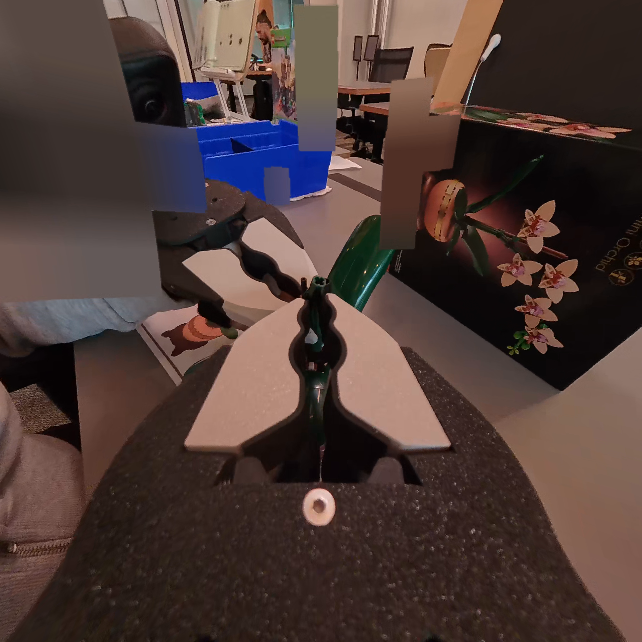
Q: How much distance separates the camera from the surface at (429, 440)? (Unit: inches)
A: 2.5 in
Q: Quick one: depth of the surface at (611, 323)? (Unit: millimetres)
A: 207 mm
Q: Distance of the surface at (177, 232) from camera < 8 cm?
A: no
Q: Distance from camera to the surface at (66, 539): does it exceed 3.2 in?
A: yes
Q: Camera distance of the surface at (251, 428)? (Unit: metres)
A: 0.067 m
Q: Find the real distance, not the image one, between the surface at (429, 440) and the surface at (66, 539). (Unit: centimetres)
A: 29.1 cm
